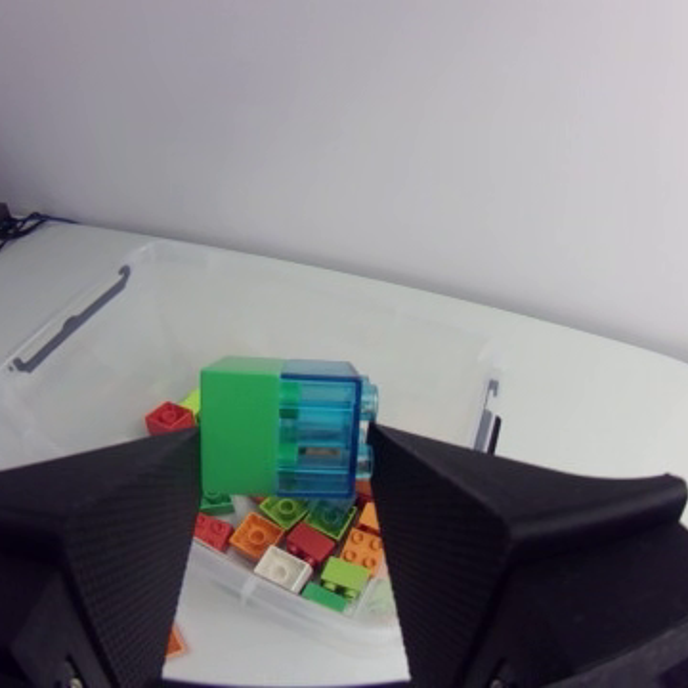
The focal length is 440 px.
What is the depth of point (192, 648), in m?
0.252
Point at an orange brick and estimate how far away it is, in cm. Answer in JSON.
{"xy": [257, 534], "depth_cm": 30.6}
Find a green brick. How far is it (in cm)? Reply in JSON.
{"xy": [239, 381], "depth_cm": 11.8}
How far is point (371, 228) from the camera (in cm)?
55.3
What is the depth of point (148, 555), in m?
0.076
